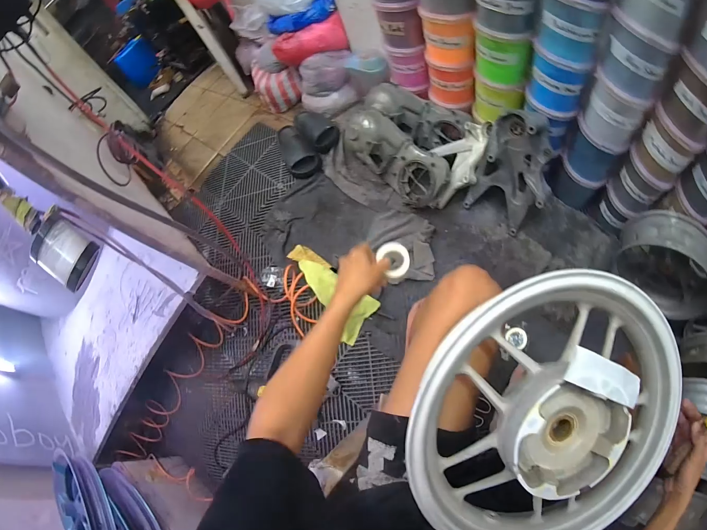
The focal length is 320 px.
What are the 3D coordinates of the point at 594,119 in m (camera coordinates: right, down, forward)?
(0.576, -0.341, 0.543)

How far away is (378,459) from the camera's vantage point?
1.274 feet

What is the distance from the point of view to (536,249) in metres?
0.836

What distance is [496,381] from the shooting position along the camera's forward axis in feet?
1.318

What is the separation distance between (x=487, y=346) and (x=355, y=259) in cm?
24.4

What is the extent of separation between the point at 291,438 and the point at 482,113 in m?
0.981

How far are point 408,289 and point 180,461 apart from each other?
3.255ft

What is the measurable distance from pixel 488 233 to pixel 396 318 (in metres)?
0.373

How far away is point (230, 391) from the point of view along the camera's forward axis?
931 millimetres

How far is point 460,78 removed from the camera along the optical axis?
77.7 centimetres

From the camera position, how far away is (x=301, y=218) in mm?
1064

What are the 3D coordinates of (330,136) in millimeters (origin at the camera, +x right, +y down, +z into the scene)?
(-86, -471, 1108)

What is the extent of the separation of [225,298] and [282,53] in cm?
91.1

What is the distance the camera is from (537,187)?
0.725 m

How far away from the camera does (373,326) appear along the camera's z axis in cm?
90.4

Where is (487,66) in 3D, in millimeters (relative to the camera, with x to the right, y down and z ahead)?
(347, -511, 659)

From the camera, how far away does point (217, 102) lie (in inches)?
58.55

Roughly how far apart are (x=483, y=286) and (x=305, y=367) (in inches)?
9.71

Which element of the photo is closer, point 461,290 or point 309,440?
point 461,290
